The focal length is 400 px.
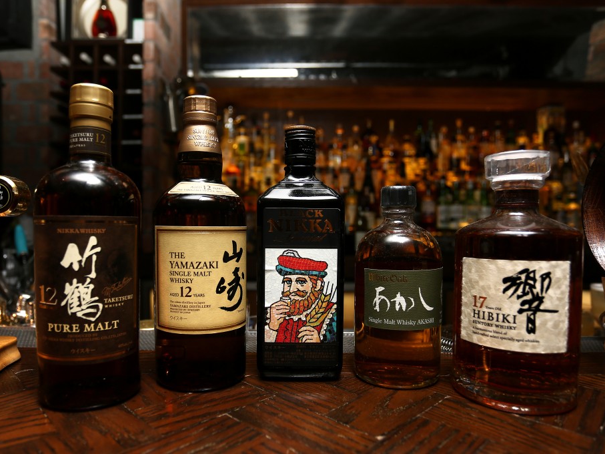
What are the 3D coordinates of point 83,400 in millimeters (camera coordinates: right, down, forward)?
(-256, 203, 469)

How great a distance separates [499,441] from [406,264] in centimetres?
23

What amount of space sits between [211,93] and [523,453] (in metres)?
1.79

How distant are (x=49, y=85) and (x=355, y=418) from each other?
2026mm

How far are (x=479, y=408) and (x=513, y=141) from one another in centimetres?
193

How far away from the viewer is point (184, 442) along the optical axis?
0.40m

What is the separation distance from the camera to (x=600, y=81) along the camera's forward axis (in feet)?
5.87

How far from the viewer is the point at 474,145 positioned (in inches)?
83.9

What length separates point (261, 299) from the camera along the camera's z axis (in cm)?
58

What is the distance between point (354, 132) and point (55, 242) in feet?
6.02

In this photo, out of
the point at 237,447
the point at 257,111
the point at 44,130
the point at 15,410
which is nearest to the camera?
the point at 237,447

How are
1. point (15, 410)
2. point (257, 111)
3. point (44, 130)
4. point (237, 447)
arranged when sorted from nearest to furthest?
point (237, 447) → point (15, 410) → point (44, 130) → point (257, 111)

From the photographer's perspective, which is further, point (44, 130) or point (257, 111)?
point (257, 111)

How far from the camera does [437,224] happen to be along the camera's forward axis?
2022mm

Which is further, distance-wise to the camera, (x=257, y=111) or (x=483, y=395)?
(x=257, y=111)

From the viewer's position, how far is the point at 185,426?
428mm

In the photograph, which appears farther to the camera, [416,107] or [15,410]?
[416,107]

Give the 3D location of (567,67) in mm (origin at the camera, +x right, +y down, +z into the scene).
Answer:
(1223, -732, 1844)

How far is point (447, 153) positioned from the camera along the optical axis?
2.13m

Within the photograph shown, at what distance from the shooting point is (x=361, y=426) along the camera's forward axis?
17.0 inches

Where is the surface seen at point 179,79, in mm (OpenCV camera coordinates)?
(-530, -638, 1735)

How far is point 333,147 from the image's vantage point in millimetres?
2117

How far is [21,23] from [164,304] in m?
1.49
